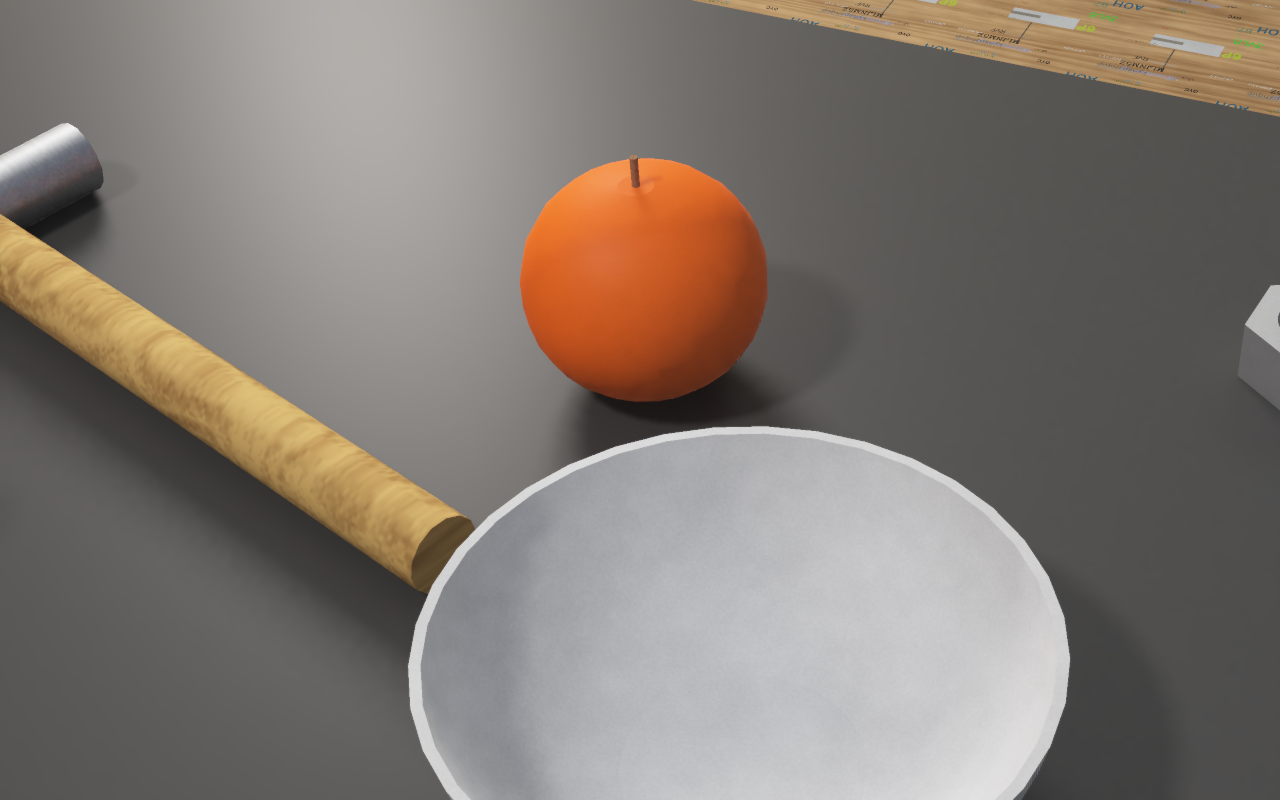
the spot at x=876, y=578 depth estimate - 570 mm
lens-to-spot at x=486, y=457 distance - 650 mm
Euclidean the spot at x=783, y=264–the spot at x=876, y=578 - 174 mm
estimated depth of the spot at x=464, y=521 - 599 mm
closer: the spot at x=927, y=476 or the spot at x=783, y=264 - The spot at x=927, y=476
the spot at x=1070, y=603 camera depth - 585 mm
